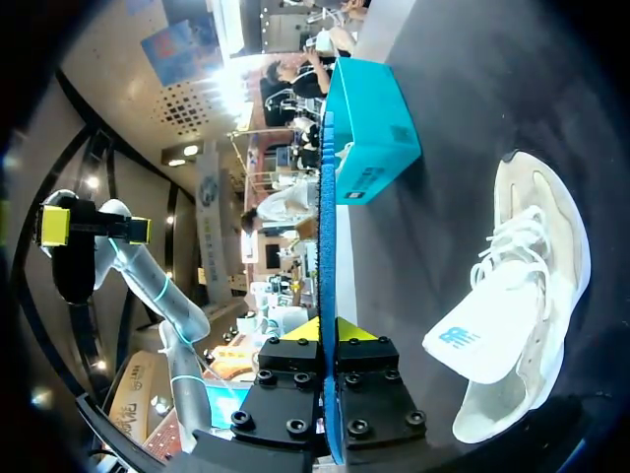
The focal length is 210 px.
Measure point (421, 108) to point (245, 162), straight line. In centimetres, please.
680.9 cm
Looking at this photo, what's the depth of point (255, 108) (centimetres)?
502.8 cm
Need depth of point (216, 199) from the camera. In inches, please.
246.4 in
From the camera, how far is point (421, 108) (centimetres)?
31.6 cm
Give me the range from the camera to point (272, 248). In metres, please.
6.637 m
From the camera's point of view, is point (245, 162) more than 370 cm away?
Yes
